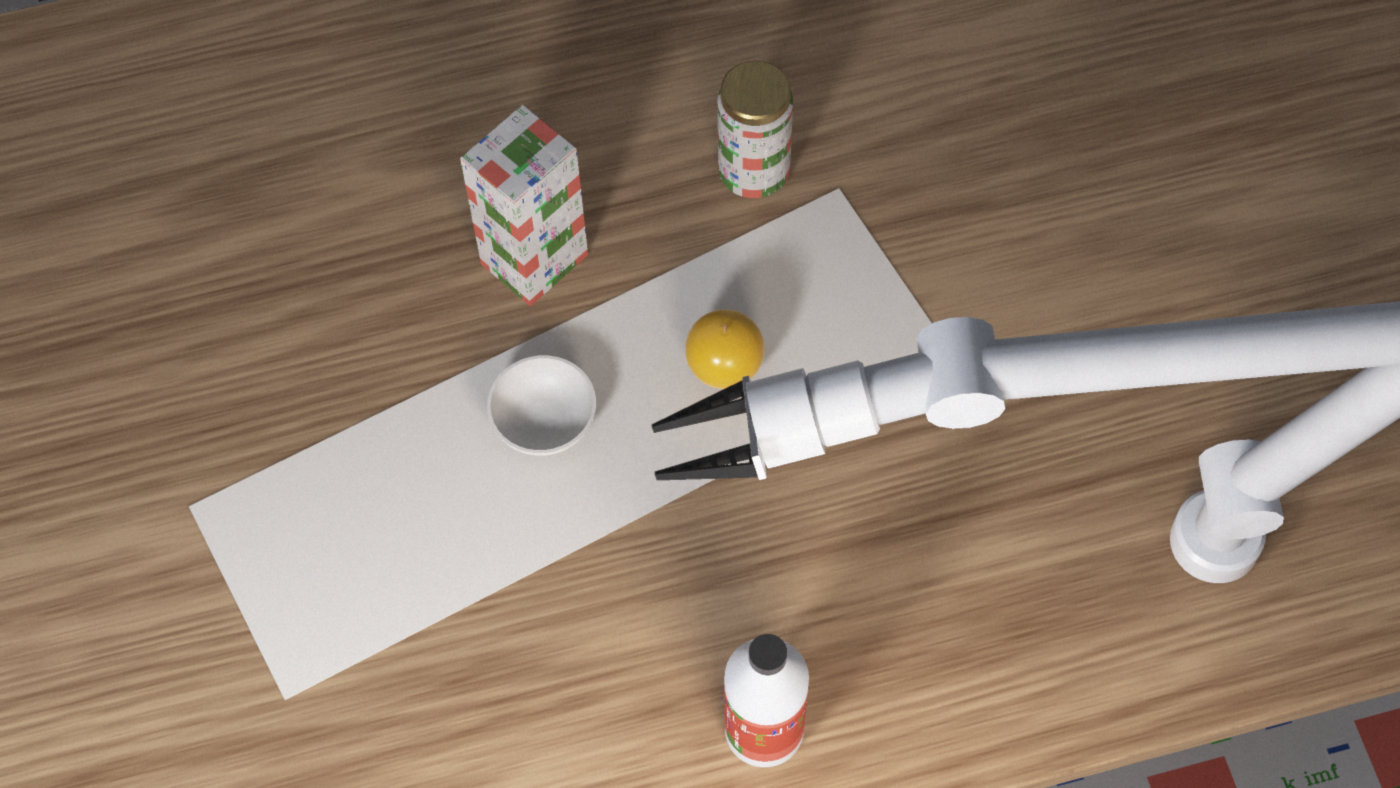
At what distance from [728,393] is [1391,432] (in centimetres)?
65.8

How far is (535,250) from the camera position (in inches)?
80.10

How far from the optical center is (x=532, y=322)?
82.65 inches

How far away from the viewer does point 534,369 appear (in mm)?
2055

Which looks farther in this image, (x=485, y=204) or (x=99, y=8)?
(x=99, y=8)

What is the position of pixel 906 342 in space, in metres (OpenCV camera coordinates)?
(0.191, -0.048, 2.084)

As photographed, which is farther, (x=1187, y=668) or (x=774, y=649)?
(x=1187, y=668)

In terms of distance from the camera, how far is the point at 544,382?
6.759ft

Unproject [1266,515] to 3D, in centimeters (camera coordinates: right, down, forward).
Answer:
(46.7, 10.0, 185.8)

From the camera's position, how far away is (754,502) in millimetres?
2016

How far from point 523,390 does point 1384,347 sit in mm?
781

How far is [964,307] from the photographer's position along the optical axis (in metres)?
2.101

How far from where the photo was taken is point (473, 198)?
201.0 cm

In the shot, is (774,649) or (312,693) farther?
(312,693)

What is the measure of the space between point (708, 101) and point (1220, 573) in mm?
675

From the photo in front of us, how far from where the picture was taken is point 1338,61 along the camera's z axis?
2219mm

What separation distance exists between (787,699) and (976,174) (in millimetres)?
625
